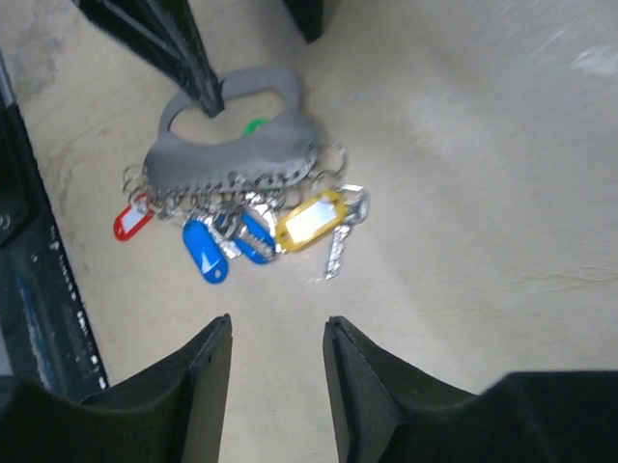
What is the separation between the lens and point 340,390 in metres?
0.13

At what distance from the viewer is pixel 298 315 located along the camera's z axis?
0.25m

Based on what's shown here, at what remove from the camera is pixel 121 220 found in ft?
1.06

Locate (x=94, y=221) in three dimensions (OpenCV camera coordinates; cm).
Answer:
(-18.1, -0.9, 34.2)

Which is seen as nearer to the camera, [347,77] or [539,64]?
[539,64]

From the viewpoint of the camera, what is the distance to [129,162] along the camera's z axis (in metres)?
0.33

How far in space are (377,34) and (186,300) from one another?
0.21 m

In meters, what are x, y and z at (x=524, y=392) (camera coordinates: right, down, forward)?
(0.019, 0.014, 0.038)

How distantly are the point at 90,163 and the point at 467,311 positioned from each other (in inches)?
12.42

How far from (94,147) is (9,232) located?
129 millimetres

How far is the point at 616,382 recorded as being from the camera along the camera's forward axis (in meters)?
0.04

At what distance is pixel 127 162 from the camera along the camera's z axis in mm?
328

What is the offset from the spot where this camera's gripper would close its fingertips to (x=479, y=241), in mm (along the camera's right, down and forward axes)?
(93, -23, 61)

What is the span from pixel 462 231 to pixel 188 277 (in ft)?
0.60

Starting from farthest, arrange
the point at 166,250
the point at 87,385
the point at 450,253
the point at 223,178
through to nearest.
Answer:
the point at 87,385 → the point at 166,250 → the point at 223,178 → the point at 450,253

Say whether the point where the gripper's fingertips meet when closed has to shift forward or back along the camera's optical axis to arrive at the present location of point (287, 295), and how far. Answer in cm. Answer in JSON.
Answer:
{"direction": "forward", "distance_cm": 10.7}

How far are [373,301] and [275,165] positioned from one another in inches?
3.92

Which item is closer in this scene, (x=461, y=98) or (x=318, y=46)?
(x=461, y=98)

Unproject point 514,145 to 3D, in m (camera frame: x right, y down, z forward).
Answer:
(0.097, -0.041, 0.205)

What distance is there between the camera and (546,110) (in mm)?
199

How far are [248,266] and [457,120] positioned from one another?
14.8cm

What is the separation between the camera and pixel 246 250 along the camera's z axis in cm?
26.6

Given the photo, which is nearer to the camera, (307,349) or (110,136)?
(307,349)

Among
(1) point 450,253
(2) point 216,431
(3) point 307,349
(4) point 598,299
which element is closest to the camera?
(2) point 216,431

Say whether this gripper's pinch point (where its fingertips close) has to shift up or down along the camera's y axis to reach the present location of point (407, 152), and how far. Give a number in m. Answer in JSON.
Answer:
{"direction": "up", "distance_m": 0.070}

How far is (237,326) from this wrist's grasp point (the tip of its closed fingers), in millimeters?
132

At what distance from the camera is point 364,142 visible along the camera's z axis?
0.24 meters
